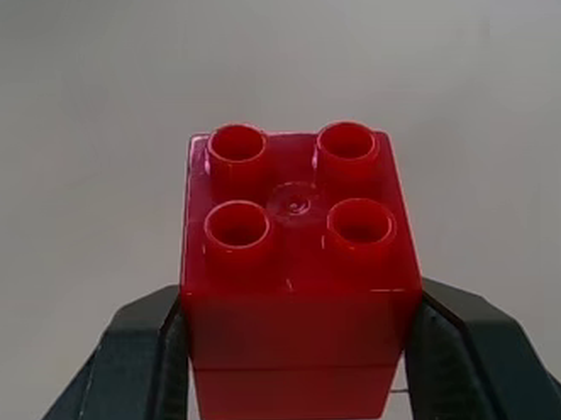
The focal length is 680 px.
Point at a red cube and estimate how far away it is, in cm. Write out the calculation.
Position in the image: (299, 268)
Edges: (182, 274), (417, 270)
Size in pixels = sqrt((417 - 182)**2 + (274 - 270)**2) = 235 px
Real size ~ 3.1 cm
Distance from the camera = focal length * real size / size in pixels = 680 * 3.1 / 235 = 9.0 cm
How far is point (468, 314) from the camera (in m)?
0.08
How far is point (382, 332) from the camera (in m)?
0.09
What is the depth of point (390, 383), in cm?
10.1
